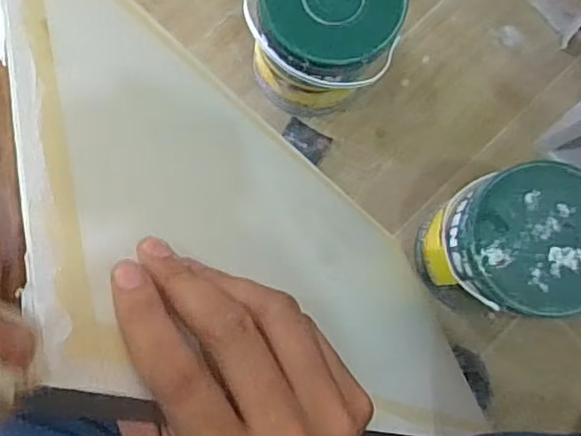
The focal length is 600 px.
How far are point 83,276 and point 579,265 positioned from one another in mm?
615

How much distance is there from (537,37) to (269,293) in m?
0.83

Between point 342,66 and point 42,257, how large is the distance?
56.4 cm

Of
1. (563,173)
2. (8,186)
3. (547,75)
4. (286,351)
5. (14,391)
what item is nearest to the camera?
(14,391)

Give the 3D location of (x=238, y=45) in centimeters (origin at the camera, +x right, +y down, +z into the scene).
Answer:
(-8.0, -25.8, 88.7)

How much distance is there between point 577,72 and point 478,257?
41.1cm

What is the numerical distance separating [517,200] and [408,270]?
0.18m

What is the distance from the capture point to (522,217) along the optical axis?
68.7 centimetres

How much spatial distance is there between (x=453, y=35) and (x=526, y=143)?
193mm

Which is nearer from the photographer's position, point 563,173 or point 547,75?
point 563,173

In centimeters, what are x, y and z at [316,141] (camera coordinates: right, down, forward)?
(3.5, -11.2, 88.2)

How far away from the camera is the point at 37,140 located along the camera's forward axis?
21.6 centimetres

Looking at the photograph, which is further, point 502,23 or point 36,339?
point 502,23

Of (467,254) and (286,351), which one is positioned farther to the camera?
(467,254)

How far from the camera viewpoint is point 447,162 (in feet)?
2.97

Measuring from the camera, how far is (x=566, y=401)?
0.84 m

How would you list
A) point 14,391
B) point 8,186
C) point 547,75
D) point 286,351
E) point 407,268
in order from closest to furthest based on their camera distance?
point 14,391
point 8,186
point 286,351
point 407,268
point 547,75

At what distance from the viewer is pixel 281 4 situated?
2.270ft

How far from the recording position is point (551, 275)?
0.68 meters

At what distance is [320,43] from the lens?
2.266 ft

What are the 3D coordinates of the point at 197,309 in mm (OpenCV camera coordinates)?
(-35, 34, 217)

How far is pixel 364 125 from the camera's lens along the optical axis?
0.89 m

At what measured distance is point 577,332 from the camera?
893 mm
